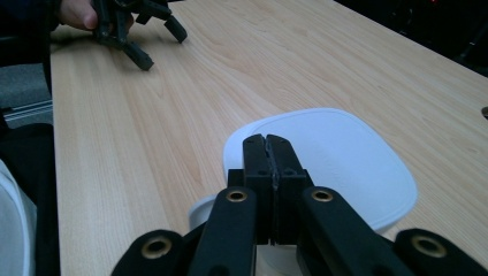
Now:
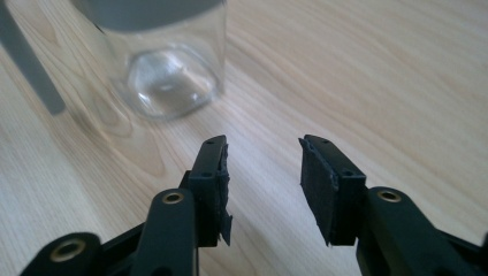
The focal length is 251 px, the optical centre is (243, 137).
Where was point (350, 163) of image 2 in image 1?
on the gripper
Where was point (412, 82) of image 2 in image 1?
out of view
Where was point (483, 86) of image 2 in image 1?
out of view
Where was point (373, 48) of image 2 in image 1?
out of view
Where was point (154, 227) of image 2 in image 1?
on the gripper
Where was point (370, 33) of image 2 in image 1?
out of view
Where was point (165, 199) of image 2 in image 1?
on the gripper
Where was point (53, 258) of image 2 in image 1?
on the gripper
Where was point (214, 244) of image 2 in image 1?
on the gripper
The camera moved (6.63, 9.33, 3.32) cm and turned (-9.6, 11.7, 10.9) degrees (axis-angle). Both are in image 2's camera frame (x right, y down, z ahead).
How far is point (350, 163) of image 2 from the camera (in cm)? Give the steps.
Same point in image 1: it moves with the camera, so can't triangulate
Estimated depth ≈ 7.7 cm
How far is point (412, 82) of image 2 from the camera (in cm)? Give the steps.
Same point in image 1: out of view, so can't triangulate
Estimated depth ≈ 22.0 cm
